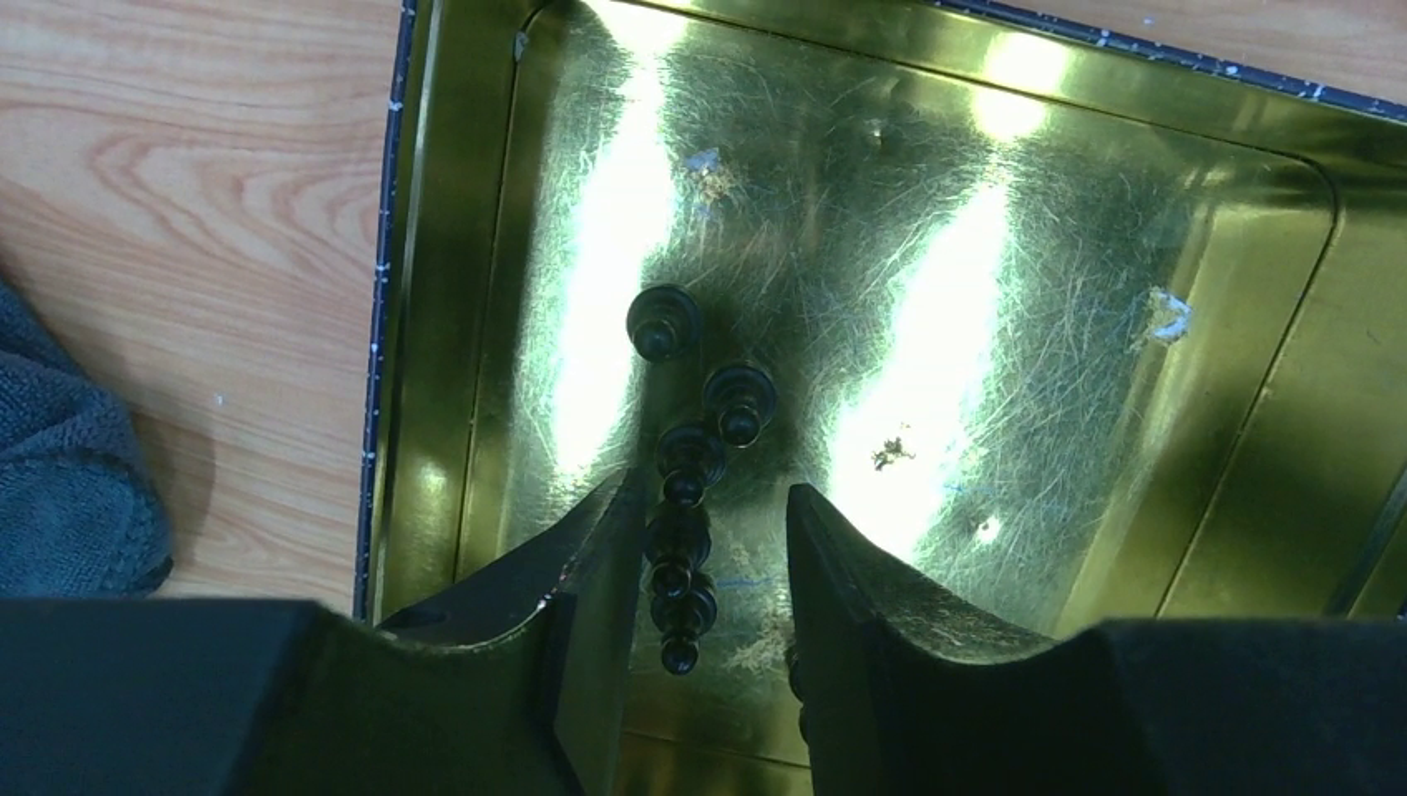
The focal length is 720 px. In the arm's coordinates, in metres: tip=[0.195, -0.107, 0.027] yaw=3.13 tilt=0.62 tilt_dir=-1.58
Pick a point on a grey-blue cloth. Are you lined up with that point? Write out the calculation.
Grey-blue cloth: at (85, 534)
Spot straight below the gripper: (713, 477)
Offset right in the image ≈ -0.140 m
Offset up in the image ≈ -0.015 m
Image right, in the arm's axes = (cos(yaw), sin(yaw)) = (cos(3.13), sin(3.13)) = (-1.000, 0.012)
Image up, in the arm's axes = (-sin(yaw), cos(yaw)) = (-0.012, -1.000)
Move = offset right · image right + offset up · image up = -0.140 · (-1.000, 0.012) + (-0.015) · (-0.012, -1.000) = (0.140, 0.013) m
New position = tip + move = (0.195, -0.107) + (0.140, 0.013) = (0.335, -0.094) m
Distance to move = √(0.140² + 0.013²) = 0.141 m
Lined up (within 0.02 m)? 0.141 ≥ 0.02, so no
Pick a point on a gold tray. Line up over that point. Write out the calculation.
Gold tray: at (1042, 244)
Spot straight below the gripper: (713, 477)
Offset right in the image ≈ 0.066 m
Offset up in the image ≈ 0.052 m
Image right, in the arm's axes = (cos(yaw), sin(yaw)) = (cos(3.13), sin(3.13)) = (-1.000, 0.012)
Image up, in the arm's axes = (-sin(yaw), cos(yaw)) = (-0.012, -1.000)
Move = offset right · image right + offset up · image up = 0.066 · (-1.000, 0.012) + 0.052 · (-0.012, -1.000) = (-0.067, -0.051) m
New position = tip + move = (0.195, -0.107) + (-0.067, -0.051) = (0.128, -0.158) m
Distance to move = √((-0.067)² + (-0.051)²) = 0.084 m
Lined up before the move (within 0.02 m)? 0.084 ≥ 0.02, so no
